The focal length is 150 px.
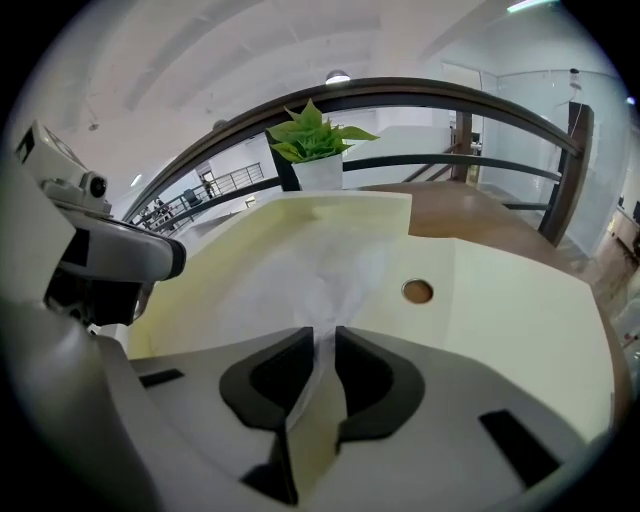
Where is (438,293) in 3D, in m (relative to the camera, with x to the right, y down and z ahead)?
(0.099, 0.034, 0.110)

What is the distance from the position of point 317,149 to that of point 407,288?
10.53 inches

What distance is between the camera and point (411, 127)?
1.377m

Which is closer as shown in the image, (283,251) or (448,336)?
(448,336)

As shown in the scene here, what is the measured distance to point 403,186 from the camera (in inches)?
13.44

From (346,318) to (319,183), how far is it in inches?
9.86

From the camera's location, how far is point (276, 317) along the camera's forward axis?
0.135 meters

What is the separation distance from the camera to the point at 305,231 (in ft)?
0.736

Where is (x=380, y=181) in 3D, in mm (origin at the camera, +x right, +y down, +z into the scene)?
(736, -954, 1791)

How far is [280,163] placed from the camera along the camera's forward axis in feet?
1.379

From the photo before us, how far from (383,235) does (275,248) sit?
0.482ft

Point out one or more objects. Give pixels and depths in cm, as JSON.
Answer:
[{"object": "paper", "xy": [321, 276], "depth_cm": 15.7}]

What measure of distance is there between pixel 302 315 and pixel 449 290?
13.4 centimetres

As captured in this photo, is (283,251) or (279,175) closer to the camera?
(283,251)

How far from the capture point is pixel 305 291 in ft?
0.483

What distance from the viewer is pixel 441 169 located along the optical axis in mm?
1499

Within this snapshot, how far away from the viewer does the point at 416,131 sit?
4.535 ft

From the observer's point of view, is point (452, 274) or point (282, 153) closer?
point (452, 274)
